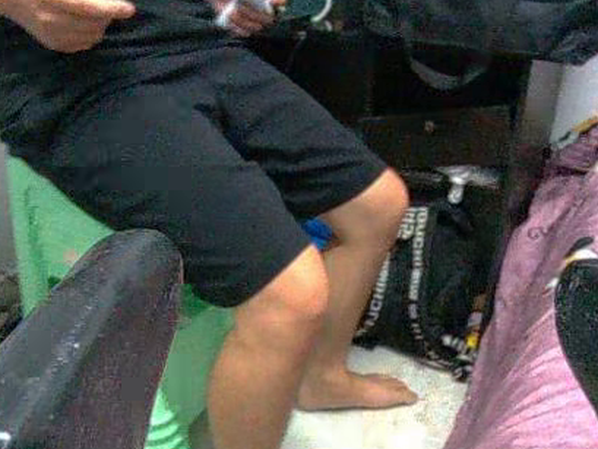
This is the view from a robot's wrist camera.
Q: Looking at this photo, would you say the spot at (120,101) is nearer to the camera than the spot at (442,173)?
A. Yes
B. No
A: A. Yes
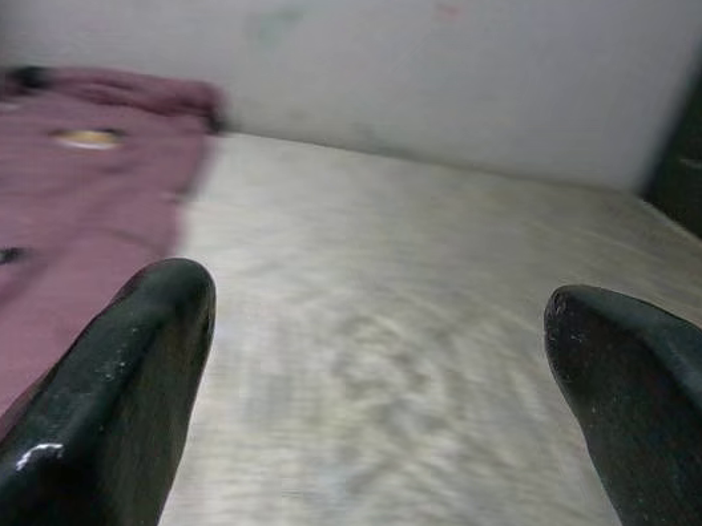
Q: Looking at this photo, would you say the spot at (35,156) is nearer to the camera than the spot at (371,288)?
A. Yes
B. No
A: B. No
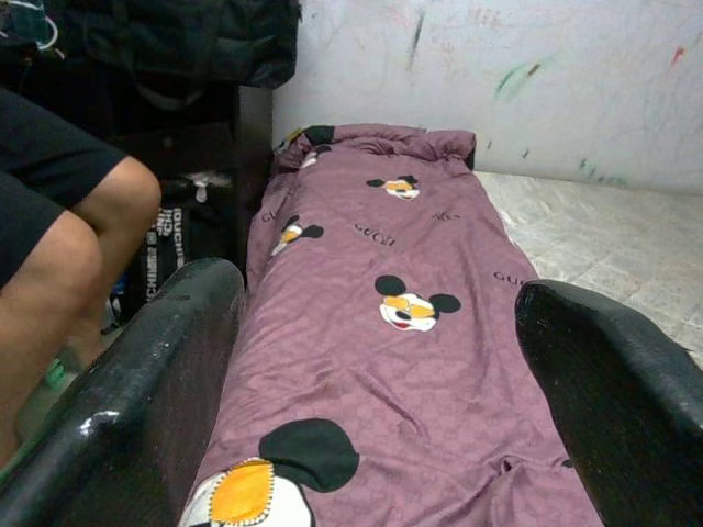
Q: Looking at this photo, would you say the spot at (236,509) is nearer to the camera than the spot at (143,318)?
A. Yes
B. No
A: B. No
